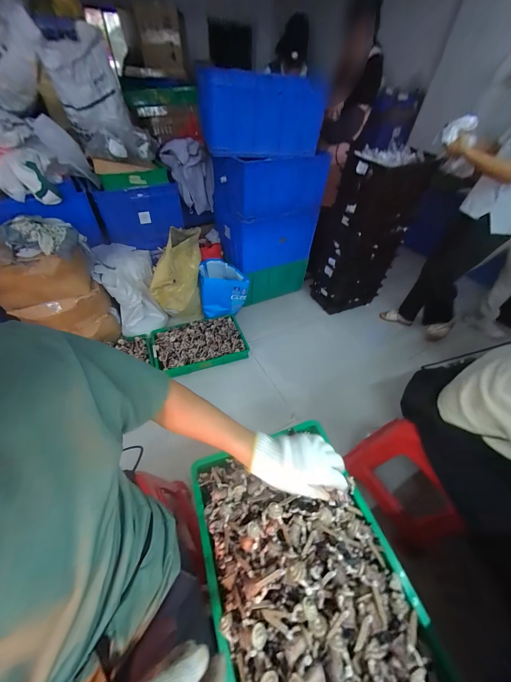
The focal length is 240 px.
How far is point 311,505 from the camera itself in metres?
0.476

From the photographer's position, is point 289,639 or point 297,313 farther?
point 297,313

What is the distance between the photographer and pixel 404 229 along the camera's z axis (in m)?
1.488

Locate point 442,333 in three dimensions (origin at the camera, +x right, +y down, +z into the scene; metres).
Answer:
(1.243, -0.048, 1.644)

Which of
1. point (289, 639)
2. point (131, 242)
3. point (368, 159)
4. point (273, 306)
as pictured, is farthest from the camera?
point (273, 306)

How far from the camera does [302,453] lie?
0.407 meters

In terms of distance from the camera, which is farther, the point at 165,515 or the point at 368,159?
the point at 368,159

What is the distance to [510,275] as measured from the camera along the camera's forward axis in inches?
61.86

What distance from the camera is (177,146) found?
4.343ft

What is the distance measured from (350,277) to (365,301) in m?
0.300

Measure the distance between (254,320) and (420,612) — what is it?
1568 millimetres

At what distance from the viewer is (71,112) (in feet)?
3.966

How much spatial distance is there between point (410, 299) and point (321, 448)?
5.578 feet

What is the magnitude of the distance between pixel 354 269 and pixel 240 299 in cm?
77.8

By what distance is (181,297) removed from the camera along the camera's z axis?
1.468 metres

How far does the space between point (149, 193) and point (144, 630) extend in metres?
1.673

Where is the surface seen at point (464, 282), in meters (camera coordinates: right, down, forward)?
(1.488, -0.416, 1.772)

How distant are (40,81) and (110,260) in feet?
2.660

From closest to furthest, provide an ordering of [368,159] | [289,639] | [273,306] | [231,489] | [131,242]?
[289,639] < [231,489] < [368,159] < [131,242] < [273,306]

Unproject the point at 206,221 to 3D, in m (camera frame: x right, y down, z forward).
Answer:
(-0.358, -0.872, 1.776)

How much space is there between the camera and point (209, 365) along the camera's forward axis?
1414 millimetres

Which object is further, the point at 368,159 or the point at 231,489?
the point at 368,159

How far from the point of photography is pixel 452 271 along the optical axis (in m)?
1.471
